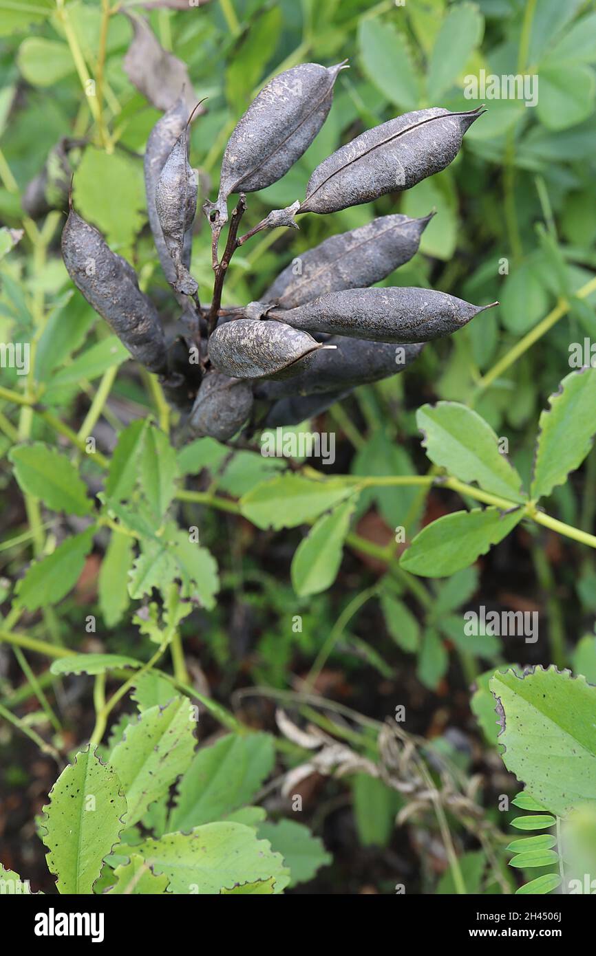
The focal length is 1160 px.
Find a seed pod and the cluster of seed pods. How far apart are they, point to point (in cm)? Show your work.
Seed pod: at (384, 313), depth ≈ 22.6 cm
Cluster of seed pods: at (307, 296), depth ≈ 24.9 cm
Offset across the image ≈ 1.6 cm
Depth offset = 24.9 − 22.6 = 2.3 cm
Total distance = √(offset across the image² + depth offset²) = √(1.6² + 2.3²) = 2.8 cm
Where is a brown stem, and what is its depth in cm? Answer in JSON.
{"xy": [226, 259], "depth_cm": 22.9}
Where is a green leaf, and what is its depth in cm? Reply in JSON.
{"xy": [215, 860], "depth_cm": 25.9}
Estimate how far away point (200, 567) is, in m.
0.310
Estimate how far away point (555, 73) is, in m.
0.376
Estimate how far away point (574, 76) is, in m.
0.370
